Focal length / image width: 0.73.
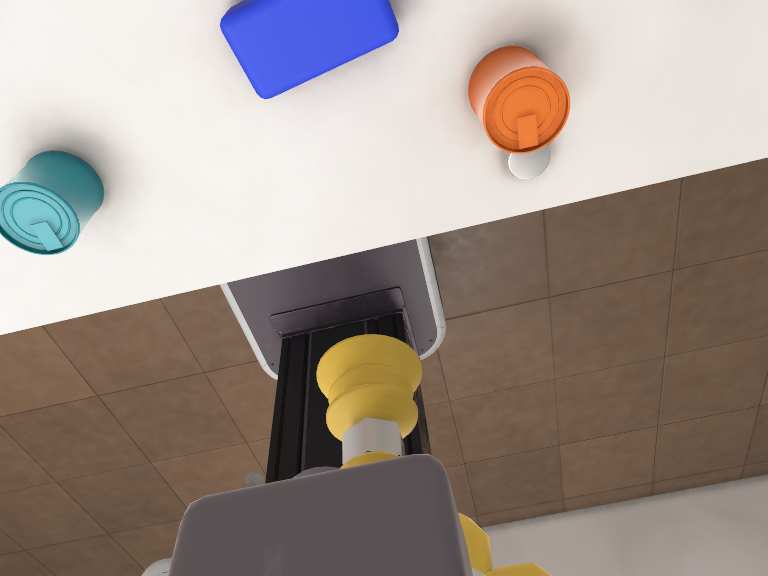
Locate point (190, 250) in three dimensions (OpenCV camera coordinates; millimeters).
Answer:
(-177, -34, 517)

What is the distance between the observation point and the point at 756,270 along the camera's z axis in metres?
1.667

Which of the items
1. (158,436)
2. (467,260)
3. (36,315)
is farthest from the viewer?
(158,436)

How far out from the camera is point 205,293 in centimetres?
158.7

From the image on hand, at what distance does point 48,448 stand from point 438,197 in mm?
1963

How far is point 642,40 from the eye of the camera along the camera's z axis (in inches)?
17.02

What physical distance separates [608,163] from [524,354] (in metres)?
1.381

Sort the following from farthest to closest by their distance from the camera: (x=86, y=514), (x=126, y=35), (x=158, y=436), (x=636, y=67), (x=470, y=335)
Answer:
1. (x=86, y=514)
2. (x=158, y=436)
3. (x=470, y=335)
4. (x=636, y=67)
5. (x=126, y=35)

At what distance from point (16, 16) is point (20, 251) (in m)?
0.204

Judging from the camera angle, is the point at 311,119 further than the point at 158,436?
No

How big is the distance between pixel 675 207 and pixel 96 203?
1474 mm

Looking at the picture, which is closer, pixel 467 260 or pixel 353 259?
pixel 353 259

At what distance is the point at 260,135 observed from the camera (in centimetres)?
45.7

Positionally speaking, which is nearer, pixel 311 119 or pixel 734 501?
pixel 311 119

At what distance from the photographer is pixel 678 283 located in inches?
66.04

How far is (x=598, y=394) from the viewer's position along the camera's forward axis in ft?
6.391

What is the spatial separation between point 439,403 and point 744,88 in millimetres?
1567

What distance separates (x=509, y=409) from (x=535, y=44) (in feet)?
5.516

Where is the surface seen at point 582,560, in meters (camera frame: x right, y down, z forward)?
(0.774, 1.062, 2.208)

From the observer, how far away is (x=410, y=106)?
45.1 cm

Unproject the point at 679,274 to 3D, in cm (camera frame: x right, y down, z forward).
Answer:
(86.5, -4.0, 165.7)

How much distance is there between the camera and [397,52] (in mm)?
426

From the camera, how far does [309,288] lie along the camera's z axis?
50.82 inches
